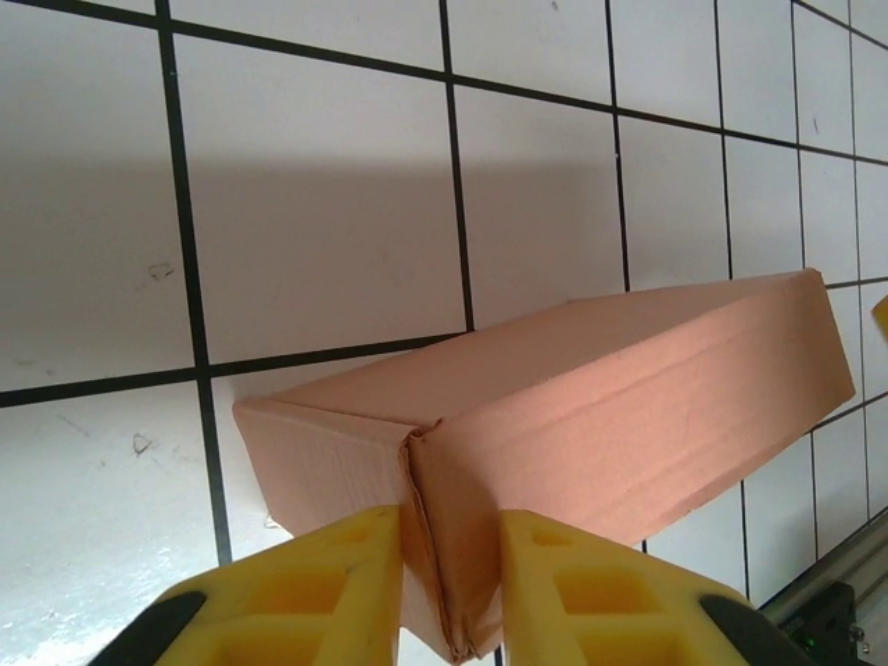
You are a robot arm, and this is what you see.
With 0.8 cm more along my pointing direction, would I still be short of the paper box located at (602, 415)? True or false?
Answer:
True.
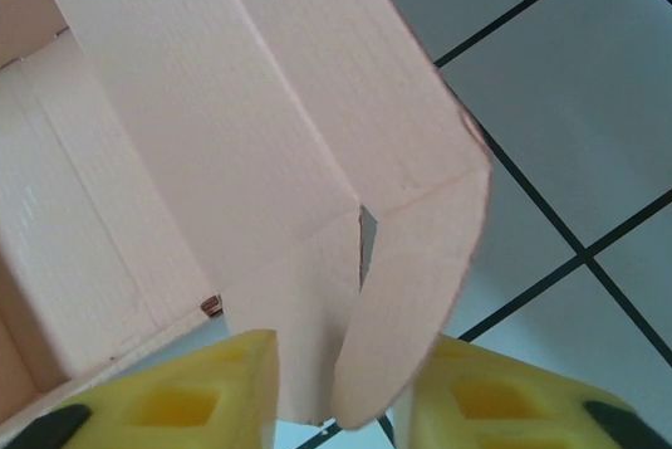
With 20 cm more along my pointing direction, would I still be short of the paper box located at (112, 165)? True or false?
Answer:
False.
